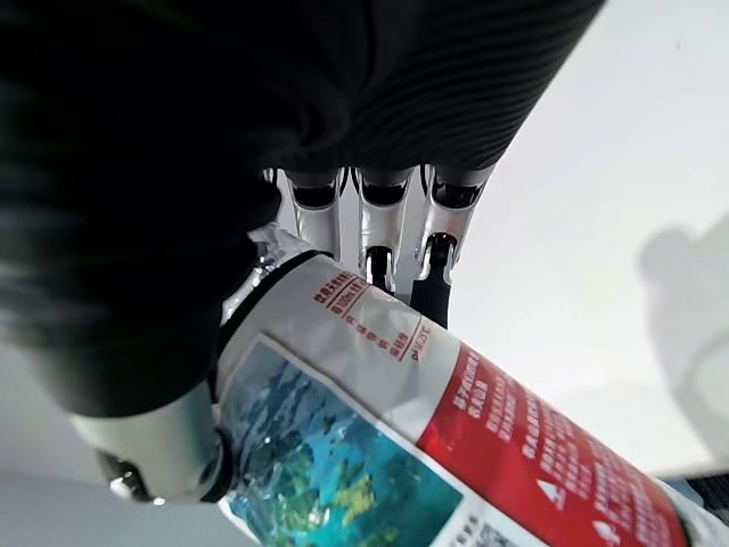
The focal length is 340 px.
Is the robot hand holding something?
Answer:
Yes, it is.
Of pixel <608, 464> and pixel <423, 292>, which is a longer way from the camera?
Answer:
Pixel <423, 292>.
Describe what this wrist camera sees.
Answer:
A black and silver robot hand is gripping a bottle with a red and white label that has Chinese text and a blue-green underwater-looking picture. Behind it is a plain white surface, with a soft grey shadow on the right.
How much distance separates the camera from the bottle at <399, 434>?
Answer:
~7.7cm.
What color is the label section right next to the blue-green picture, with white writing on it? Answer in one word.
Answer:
Red
